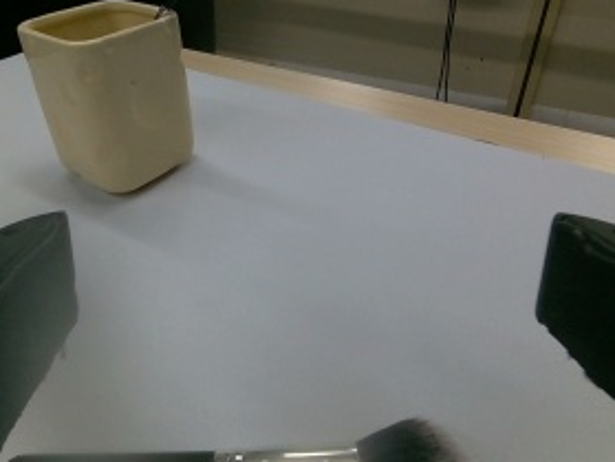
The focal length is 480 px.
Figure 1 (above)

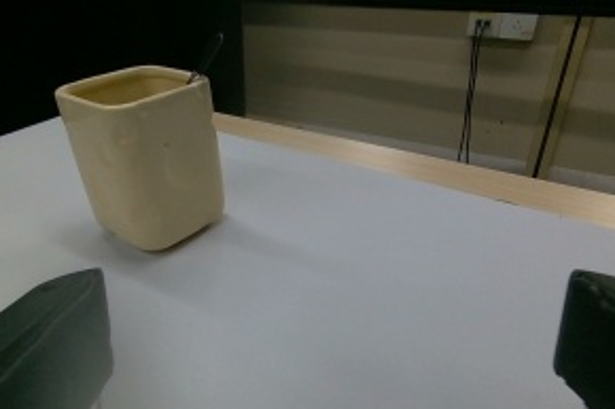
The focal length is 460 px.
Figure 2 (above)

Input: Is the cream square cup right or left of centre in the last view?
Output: left
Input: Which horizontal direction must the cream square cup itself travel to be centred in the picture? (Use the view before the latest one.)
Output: right
